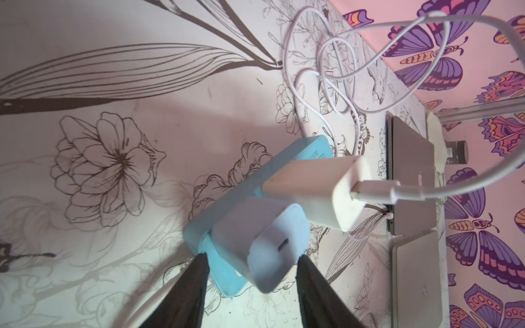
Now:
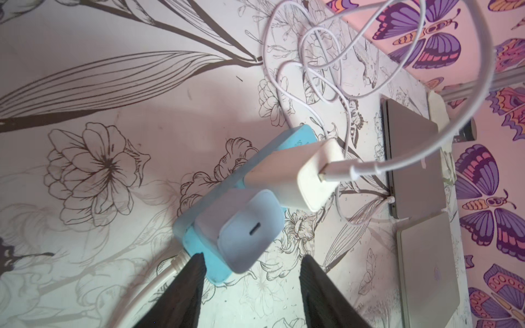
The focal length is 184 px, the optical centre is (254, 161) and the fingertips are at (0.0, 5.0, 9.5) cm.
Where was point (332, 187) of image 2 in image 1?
[360, 206]
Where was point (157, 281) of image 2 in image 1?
[165, 290]
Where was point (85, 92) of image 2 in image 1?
[103, 78]
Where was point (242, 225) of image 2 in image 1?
[271, 240]
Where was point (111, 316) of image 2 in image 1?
[112, 326]
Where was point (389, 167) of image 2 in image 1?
[433, 194]
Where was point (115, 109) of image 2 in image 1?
[133, 100]
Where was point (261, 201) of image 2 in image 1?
[291, 216]
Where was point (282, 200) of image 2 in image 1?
[309, 216]
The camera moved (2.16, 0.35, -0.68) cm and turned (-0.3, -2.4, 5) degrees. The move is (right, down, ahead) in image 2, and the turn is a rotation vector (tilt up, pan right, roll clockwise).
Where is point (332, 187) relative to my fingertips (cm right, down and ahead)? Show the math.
Same point in image 1: (360, 206)
Lens distortion: small
Corrected for the turn = (360, 206) rotated by (0.3, 2.4, -5) degrees = (374, 196)
Parallax in x = 374 - 332 = 42 px
Pixels from centre = 374 - 254 = 120 px
Depth = (focal length × move right - pixels from centre × move ahead) / parallax = (184 × 2.16 - 120 × (-0.68)) / 42 = (397.44 - (-81.6)) / 42 = 479.04 / 42 = 11.4 cm
Right of the camera = (x - centre x) × depth / focal length = (332 - 254) × 11.4 / 184 = 4.8 cm
Down from the camera = (y - centre y) × depth / focal length = (187 - 161) × 11.4 / 184 = 1.6 cm
Offset = (right, down, depth) - fingertips = (4.8, 1.6, 11.4) - (0.0, 5.0, 9.5) = (4.8, -3.4, 1.9) cm
Between the fingers? no
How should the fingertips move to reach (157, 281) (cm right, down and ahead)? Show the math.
Same point in image 1: (165, 290)
Lens distortion: small
Corrected for the turn = (165, 290) rotated by (0.3, 2.4, -5) degrees = (186, 293)
Parallax in x = 186 - 157 = 29 px
Pixels from centre = 186 - 254 = -68 px
Depth = (focal length × move right - pixels from centre × move ahead) / parallax = (184 × 2.16 - (-68) × (-0.68)) / 29 = (397.44 - 46.24) / 29 = 351.2 / 29 = 12.1 cm
Right of the camera ≈ -6.3 cm
Down from the camera ≈ 7.5 cm
Offset = (right, down, depth) - fingertips = (-6.3, 7.5, 12.1) - (0.0, 5.0, 9.5) = (-6.3, 2.5, 2.6) cm
Between the fingers? no
